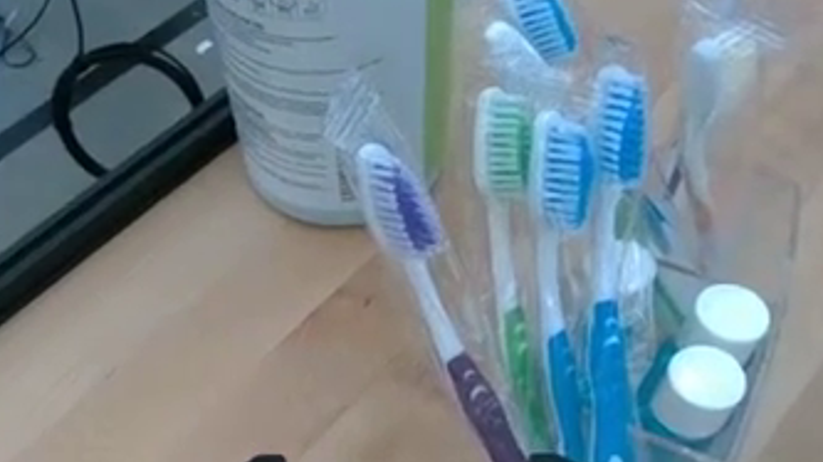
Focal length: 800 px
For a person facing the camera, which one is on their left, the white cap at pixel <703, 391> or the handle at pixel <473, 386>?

The white cap.

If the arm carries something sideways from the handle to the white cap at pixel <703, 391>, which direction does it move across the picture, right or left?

Right.

